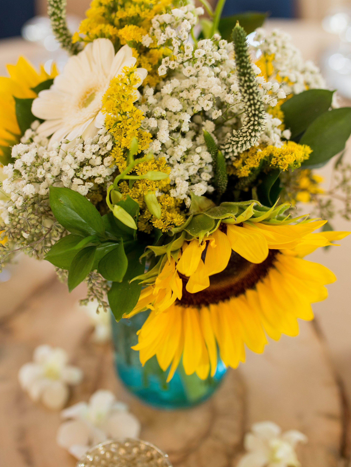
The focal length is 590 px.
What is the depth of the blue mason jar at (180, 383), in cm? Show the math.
Opposite edges: (111, 317), (217, 387)
Physical size ≈ 14.8 cm
Size in the image = √((217 − 111)² + (387 − 317)²) = 127 px
Depth = focal length × physical size ÷ size in the image = 590 × 14.8 ÷ 127 = 68.8 cm
